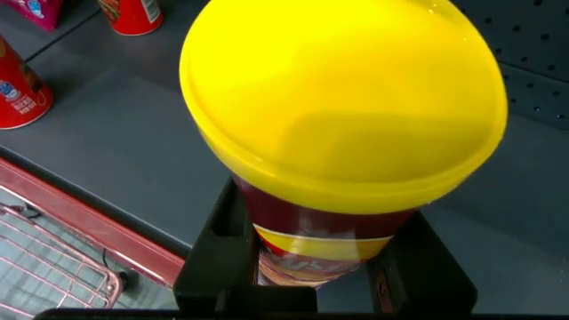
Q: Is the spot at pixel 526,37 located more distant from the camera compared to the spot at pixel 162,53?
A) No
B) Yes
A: A) No
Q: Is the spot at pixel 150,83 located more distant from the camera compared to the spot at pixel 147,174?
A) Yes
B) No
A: A) Yes
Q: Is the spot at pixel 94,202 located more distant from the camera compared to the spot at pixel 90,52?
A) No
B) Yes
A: A) No
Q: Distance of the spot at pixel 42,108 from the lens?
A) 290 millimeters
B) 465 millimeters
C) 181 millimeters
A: A) 290 millimeters
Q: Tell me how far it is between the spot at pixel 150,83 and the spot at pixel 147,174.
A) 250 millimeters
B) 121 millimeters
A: B) 121 millimeters
